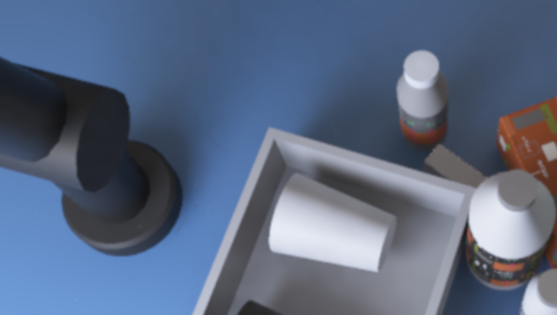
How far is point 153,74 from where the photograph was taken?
99.2 centimetres

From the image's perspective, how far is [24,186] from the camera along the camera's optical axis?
969mm

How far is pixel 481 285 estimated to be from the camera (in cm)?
85.2

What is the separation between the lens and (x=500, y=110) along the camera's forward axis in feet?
2.993

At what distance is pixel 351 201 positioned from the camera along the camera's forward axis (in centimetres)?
83.8

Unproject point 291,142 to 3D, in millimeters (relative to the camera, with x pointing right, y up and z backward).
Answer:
(13, 13, -855)

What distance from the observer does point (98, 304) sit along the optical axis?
2.982 feet

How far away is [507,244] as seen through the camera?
2.370 ft

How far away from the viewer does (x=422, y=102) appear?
2.663ft

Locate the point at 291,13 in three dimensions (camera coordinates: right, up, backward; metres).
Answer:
(0.015, 0.153, -0.992)
